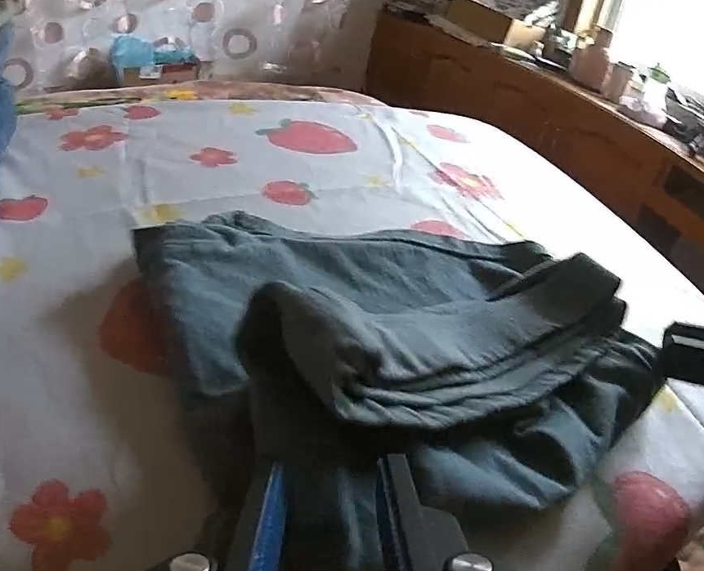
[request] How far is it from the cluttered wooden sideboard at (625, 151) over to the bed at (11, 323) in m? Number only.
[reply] 1.495
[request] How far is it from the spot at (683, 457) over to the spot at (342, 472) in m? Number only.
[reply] 0.192
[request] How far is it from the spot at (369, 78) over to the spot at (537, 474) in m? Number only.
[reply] 2.357
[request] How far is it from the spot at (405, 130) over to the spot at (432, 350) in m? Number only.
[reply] 0.353
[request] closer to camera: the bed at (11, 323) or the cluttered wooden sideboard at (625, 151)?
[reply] bed
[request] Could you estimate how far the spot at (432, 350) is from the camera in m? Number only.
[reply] 0.177
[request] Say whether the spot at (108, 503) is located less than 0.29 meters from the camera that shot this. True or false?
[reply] true
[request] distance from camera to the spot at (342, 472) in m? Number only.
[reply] 0.127
